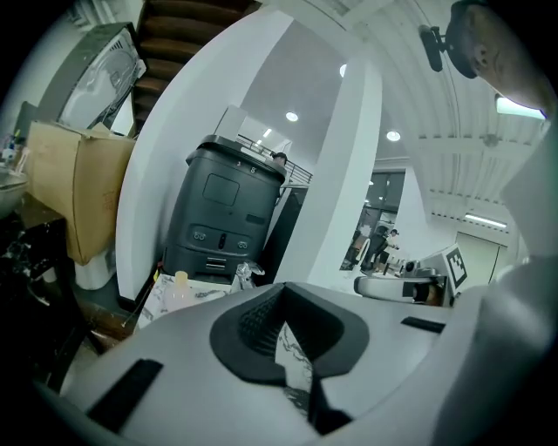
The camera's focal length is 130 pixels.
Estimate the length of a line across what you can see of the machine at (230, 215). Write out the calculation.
Real size ≈ 52.4 cm
Edges: (176, 200), (269, 226)
Apparent size = √((269 - 176)² + (226 - 200)²) = 97 px
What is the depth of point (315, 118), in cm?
433.3
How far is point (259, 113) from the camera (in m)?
4.428
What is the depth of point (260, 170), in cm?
67.9
